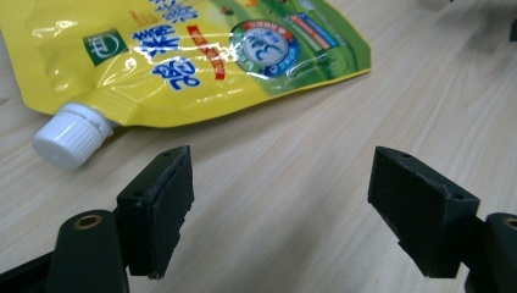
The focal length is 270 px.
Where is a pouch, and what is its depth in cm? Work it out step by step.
Location: (194, 55)
Edge pixels: (17, 82), (335, 82)
Size in pixels = 335 - 17 = 318 px
Actual size ≈ 17.3 cm
Distance from the camera = focal length * actual size / size in pixels = 270 * 17.3 / 318 = 14.7 cm
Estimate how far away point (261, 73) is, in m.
0.15
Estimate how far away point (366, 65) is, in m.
0.18
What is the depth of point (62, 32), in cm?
15.0
